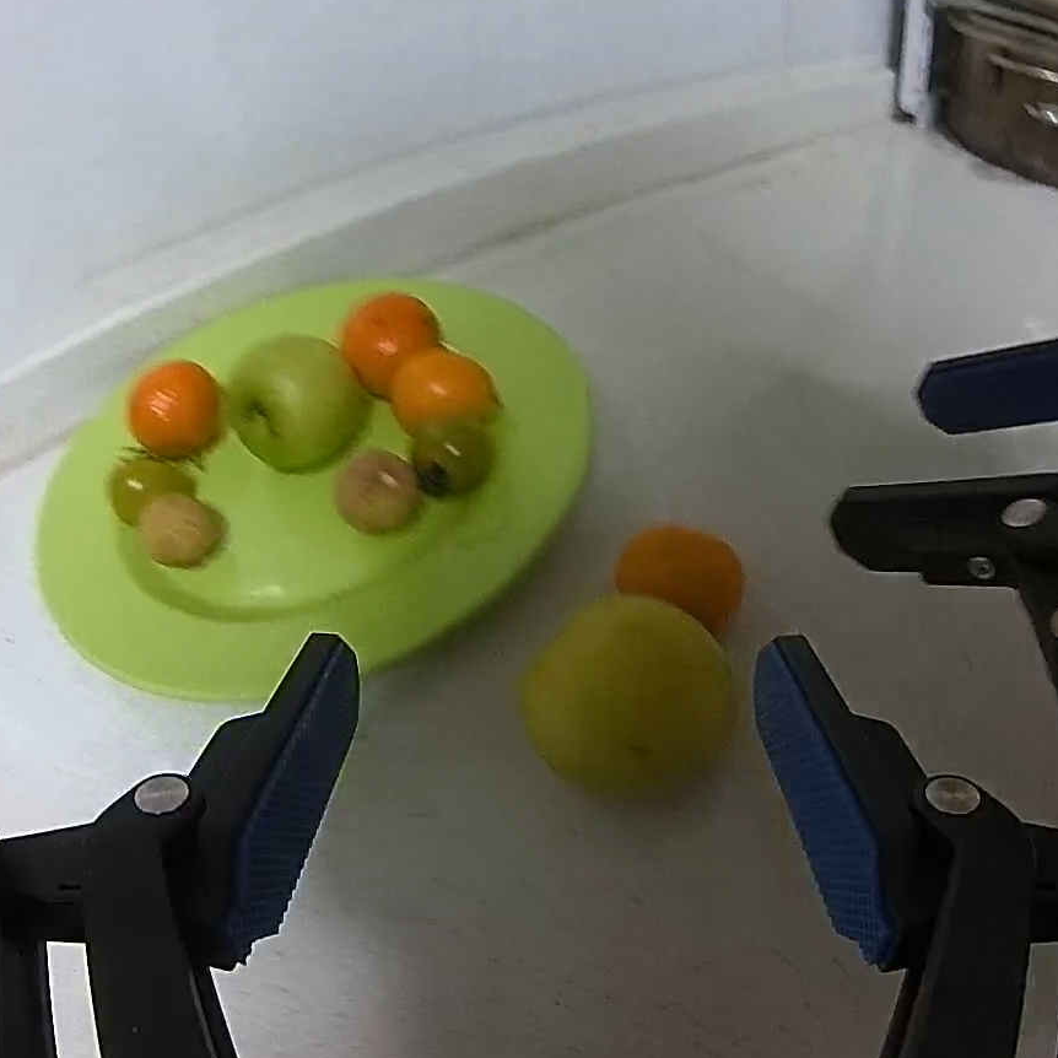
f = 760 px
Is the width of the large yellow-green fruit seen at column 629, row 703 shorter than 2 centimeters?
No
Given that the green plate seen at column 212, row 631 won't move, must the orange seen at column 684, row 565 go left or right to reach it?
Left
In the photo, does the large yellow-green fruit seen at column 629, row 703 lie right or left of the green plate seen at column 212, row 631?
Right
